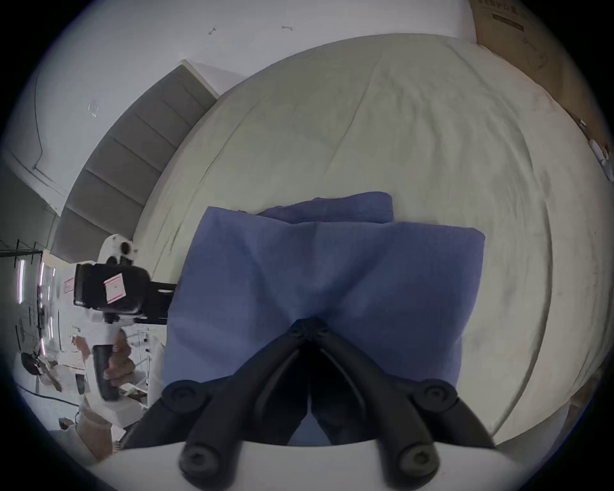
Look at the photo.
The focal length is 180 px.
Q1. Kindly provide the distance between the surface at column 160, row 276 and the blue shirt located at column 318, row 285.
Options: 29.8 centimeters | 91.6 centimeters | 17.0 centimeters | 52.3 centimeters
A1. 29.8 centimeters

Q2. Compared with the surface at column 308, row 105, is the surface at column 404, row 284 farther from the camera?
Options: No | Yes
A2. No

Q3. Please tell me the depth of the blue shirt located at column 318, row 285 as seen from the camera.
Options: 25.4 centimeters | 12.2 centimeters
A3. 12.2 centimeters

Q4. Tell me if the surface at column 308, row 245 is farther away than the surface at column 160, row 276.
Options: No | Yes
A4. No

Q5. In this picture, how far from the camera is the surface at column 270, row 173?
Options: 20.6 centimeters | 84.6 centimeters | 41.7 centimeters
A5. 20.6 centimeters

Q6. closest to cam between the surface at column 345, row 350 and the surface at column 373, row 246?
Options: the surface at column 373, row 246 | the surface at column 345, row 350
A6. the surface at column 345, row 350

Q7. Determine the distance from the surface at column 345, row 350 to the surface at column 404, row 284.
Options: 5.8 centimeters | 3.6 centimeters
A7. 5.8 centimeters

